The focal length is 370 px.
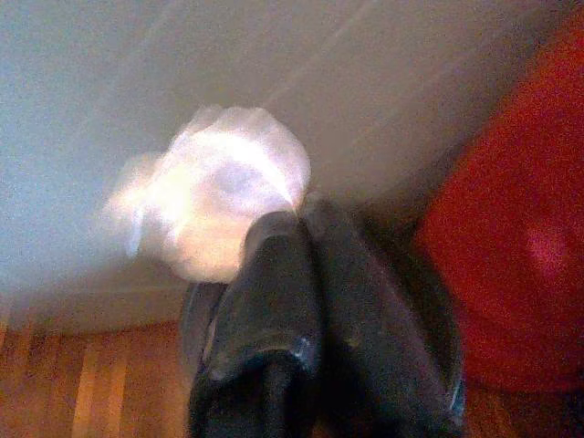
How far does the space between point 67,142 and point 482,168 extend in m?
0.373

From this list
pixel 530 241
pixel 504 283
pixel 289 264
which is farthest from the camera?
pixel 504 283

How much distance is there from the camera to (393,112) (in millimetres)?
366

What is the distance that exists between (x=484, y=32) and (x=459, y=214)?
0.553ft

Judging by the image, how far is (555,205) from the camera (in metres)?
0.290

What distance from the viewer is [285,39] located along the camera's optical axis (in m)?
0.278

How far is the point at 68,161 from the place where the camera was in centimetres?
34.5

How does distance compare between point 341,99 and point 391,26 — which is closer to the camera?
point 391,26

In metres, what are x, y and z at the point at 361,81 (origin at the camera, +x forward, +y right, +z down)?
(0.326, 0.065, -0.118)

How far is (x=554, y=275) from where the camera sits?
35.6 cm

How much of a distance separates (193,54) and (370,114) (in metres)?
0.175

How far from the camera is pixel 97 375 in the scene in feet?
2.192

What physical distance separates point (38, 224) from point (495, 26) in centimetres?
49.6

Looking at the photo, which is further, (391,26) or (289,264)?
(391,26)

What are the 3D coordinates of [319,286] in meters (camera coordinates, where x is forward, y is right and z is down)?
(0.062, 0.005, 0.012)

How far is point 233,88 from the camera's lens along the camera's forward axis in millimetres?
302

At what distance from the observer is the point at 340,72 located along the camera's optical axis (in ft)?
1.029

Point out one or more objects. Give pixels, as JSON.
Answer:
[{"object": "crumpled white tissue", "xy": [213, 213]}]
